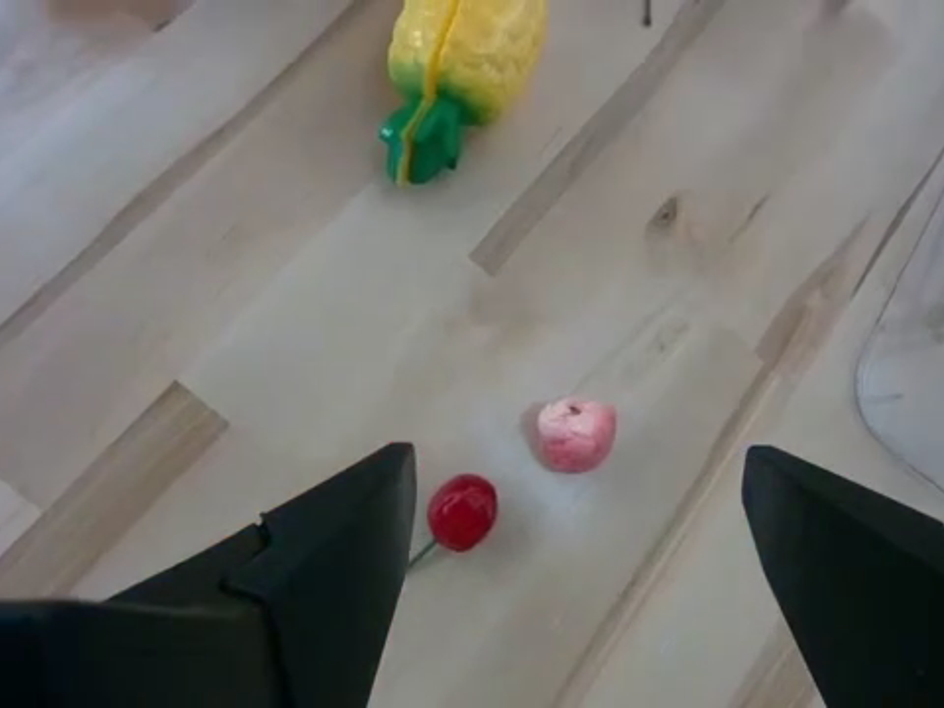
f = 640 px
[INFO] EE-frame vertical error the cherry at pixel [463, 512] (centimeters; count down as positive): 6
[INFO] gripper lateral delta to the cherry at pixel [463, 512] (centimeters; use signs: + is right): -3
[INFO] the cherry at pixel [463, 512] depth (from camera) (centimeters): 20
